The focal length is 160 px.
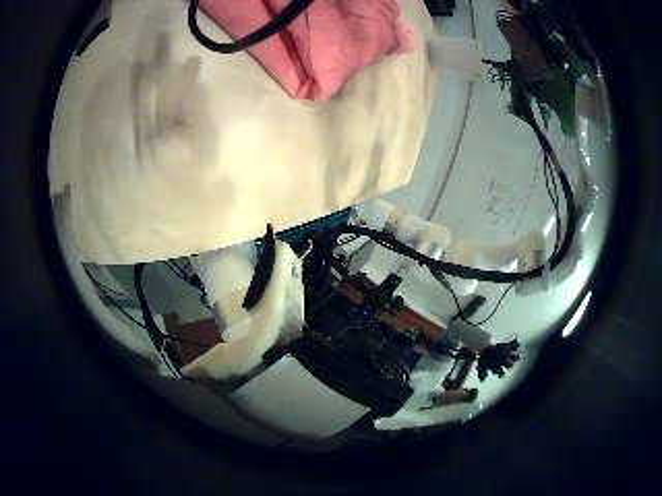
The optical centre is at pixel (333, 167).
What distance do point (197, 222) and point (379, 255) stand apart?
163.6 centimetres

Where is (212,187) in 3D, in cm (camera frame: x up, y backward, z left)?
(-2.5, -16.6, 15.3)

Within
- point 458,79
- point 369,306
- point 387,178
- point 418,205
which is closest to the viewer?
point 369,306

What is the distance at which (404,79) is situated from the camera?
1.300ft

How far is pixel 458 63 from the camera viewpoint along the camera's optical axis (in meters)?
0.411

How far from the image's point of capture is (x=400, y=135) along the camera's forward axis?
48.8 cm

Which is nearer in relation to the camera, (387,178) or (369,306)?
(369,306)

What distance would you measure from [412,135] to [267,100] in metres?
0.559

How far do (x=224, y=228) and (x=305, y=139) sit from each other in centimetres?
18.5

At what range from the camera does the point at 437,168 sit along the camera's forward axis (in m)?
1.029

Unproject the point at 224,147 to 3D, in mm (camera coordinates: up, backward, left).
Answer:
(24, -164, 131)

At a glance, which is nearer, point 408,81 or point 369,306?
point 369,306

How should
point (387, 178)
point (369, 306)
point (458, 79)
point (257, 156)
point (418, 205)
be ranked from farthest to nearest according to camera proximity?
1. point (418, 205)
2. point (458, 79)
3. point (387, 178)
4. point (369, 306)
5. point (257, 156)

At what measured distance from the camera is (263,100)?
0.178 m

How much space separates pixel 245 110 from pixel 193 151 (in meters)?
0.078

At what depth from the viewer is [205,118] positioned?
0.451 feet

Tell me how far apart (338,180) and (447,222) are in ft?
3.846

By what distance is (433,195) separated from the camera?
3.508 ft

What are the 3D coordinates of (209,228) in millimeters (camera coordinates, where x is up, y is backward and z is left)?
(-86, -175, 175)

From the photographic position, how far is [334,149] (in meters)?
0.297

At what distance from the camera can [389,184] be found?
0.571 metres

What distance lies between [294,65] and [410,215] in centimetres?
48.4

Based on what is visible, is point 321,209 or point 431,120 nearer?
point 321,209
